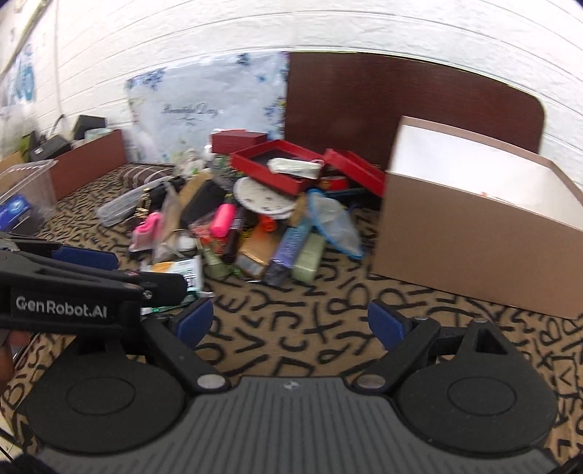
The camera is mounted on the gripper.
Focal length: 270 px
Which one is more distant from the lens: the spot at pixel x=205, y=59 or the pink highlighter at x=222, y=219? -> The spot at pixel x=205, y=59.
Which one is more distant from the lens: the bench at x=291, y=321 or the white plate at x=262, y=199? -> The white plate.
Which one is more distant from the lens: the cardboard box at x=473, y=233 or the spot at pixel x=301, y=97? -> The spot at pixel x=301, y=97.
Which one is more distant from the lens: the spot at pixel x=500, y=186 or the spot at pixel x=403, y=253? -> The spot at pixel x=500, y=186.
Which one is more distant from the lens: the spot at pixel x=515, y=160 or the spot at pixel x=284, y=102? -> The spot at pixel x=284, y=102.
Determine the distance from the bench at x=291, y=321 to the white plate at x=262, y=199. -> ~14.0 cm.
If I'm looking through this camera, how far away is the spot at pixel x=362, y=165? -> ~45.7 cm.
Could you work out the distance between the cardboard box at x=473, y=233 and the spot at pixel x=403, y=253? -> ~7.3 cm.
